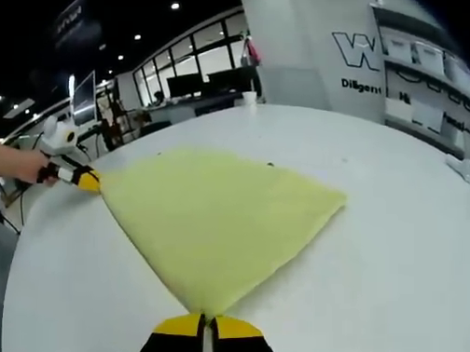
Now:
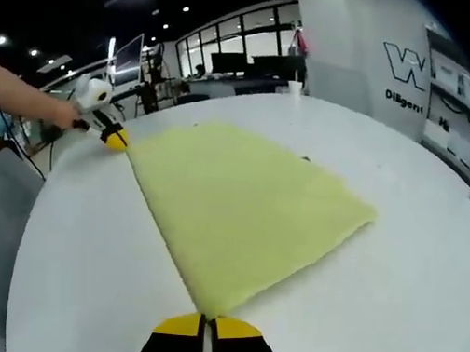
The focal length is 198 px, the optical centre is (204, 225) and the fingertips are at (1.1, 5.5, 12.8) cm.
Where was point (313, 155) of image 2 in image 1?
[277, 160]
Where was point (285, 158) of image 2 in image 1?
[250, 168]
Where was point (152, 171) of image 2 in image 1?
[125, 203]
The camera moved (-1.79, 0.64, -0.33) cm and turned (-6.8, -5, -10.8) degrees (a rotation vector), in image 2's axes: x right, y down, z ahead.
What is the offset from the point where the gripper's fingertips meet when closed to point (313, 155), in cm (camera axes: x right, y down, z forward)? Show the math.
In image 1: (277, 160)
Lens distortion: too large to triangulate
Depth ≈ 26.6 cm
Right of the camera ≈ 17.4 cm
Down from the camera ≈ -11.1 cm
From the fingertips = (right, down, depth) − fingertips = (17.4, -11.1, 26.6) − (1.1, 5.5, 12.8) = (16.3, -16.6, 13.8) cm
Between the fingers? no
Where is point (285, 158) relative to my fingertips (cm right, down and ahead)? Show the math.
In image 1: (250, 168)
Lens distortion: too large to triangulate
Depth ≈ 25.6 cm
Right of the camera ≈ 11.7 cm
Down from the camera ≈ -9.6 cm
From the fingertips = (right, down, depth) − fingertips = (11.7, -9.6, 25.6) − (1.1, 5.5, 12.8) = (10.6, -15.1, 12.8) cm
Between the fingers? no
